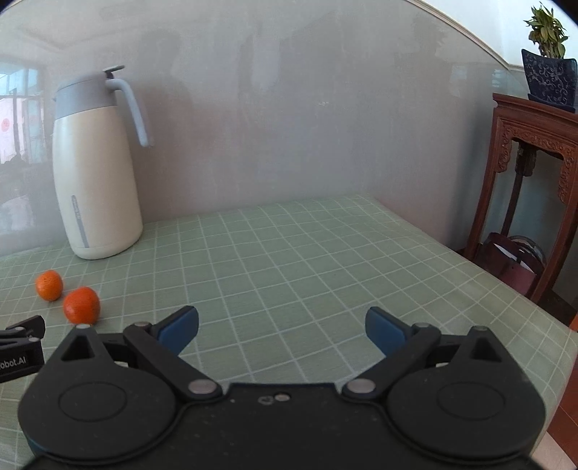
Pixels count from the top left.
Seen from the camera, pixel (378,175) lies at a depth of 60.4 cm.
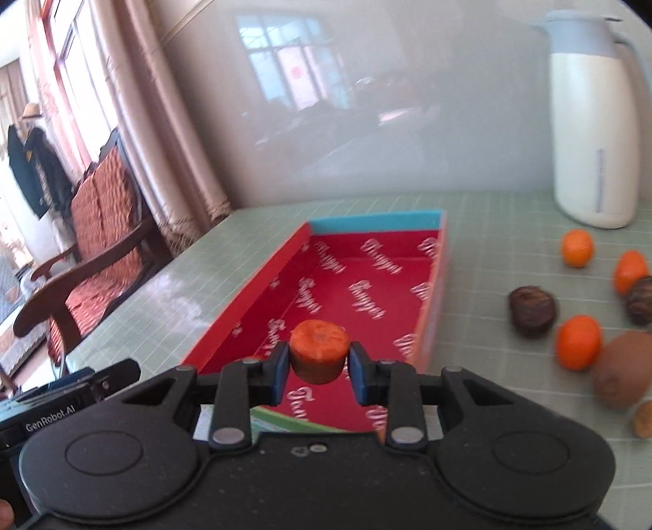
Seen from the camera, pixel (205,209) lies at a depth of 76.6 cm.
